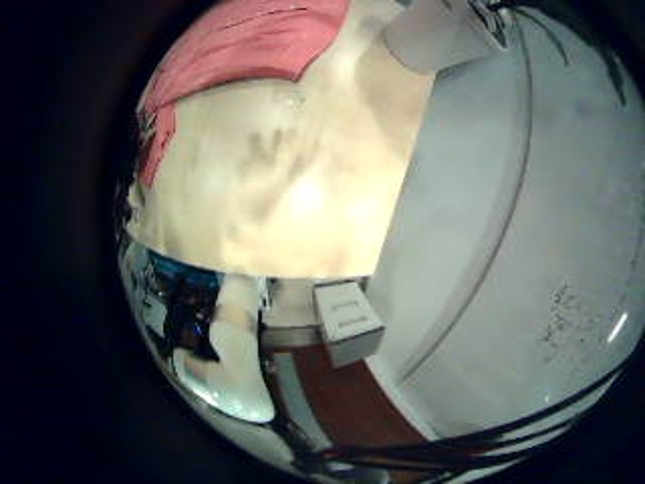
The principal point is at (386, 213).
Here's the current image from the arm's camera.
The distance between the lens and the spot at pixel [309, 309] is 46.6 in.
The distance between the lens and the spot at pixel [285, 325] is 42.7 in.
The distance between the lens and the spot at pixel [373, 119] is 10.9 in.
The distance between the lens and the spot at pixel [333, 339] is 28.3 in.
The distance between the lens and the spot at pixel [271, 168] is 8.3 in.
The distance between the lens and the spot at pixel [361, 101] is 9.9 in.
